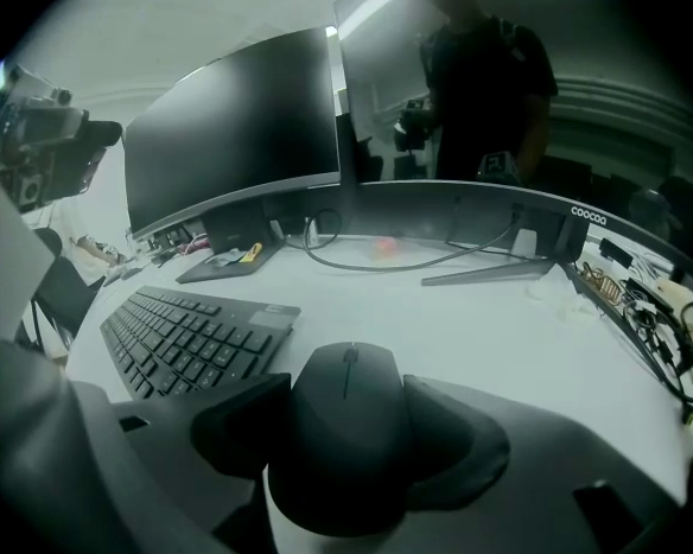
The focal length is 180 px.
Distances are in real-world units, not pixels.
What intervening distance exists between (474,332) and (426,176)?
19.4cm

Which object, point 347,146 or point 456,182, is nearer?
point 456,182

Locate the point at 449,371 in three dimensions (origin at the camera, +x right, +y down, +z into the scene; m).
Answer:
(0.072, 0.065, 0.105)

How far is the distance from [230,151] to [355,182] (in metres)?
0.222

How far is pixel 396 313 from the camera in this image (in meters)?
0.170

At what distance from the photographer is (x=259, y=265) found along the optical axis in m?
0.312

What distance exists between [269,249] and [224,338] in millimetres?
286

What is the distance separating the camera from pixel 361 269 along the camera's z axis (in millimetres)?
251

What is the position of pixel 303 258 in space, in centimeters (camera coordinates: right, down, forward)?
(-8.2, -3.6, 33.3)

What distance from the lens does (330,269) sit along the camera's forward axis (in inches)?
10.71

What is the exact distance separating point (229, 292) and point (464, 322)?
0.305 metres

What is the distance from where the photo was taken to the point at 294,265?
1.002ft

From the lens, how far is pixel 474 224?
0.886ft

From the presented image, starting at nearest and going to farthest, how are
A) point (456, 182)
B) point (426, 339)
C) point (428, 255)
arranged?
1. point (426, 339)
2. point (456, 182)
3. point (428, 255)

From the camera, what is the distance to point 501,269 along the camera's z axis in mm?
191

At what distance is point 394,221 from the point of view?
345 millimetres

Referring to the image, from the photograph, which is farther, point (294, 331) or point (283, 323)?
point (294, 331)

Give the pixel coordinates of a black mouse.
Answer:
(345,424)

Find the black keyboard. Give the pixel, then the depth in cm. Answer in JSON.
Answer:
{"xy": [180, 333], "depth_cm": 13.1}
